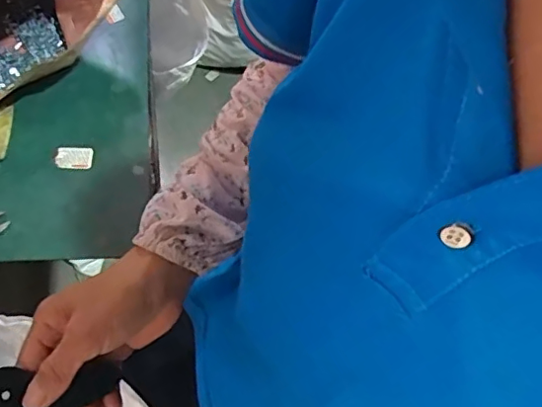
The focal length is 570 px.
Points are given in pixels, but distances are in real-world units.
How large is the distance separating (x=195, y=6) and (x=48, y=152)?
1.475ft

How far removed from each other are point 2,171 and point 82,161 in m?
0.090

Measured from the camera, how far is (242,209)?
0.402m

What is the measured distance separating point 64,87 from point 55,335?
429 millimetres

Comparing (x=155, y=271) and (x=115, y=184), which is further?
(x=115, y=184)

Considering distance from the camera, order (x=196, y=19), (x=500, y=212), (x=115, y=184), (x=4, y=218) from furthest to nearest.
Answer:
(x=196, y=19) > (x=115, y=184) > (x=4, y=218) > (x=500, y=212)

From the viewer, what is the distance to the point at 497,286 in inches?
7.85

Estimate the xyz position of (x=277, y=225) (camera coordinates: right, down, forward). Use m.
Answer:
(0.003, 0.011, 0.290)

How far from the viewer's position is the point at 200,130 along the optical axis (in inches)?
81.00

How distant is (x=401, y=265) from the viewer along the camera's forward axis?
0.219 metres

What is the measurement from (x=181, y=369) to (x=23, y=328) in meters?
0.147

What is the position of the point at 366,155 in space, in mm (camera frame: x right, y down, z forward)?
(36, -19, 226)

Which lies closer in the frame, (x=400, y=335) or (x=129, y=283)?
(x=400, y=335)

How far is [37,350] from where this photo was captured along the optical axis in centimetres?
36.1

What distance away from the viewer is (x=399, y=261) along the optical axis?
21.9 centimetres

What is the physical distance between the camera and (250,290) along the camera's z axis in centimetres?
35.2

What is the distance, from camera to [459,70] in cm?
18.6

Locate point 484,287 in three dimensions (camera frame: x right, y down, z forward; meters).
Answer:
(0.070, 0.028, 0.202)

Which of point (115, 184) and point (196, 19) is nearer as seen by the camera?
point (115, 184)

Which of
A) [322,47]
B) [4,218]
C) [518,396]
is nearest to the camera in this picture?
[518,396]

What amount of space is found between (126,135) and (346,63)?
0.504 m

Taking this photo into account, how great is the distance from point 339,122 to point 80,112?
52.3 centimetres

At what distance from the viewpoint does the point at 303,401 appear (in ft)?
1.106
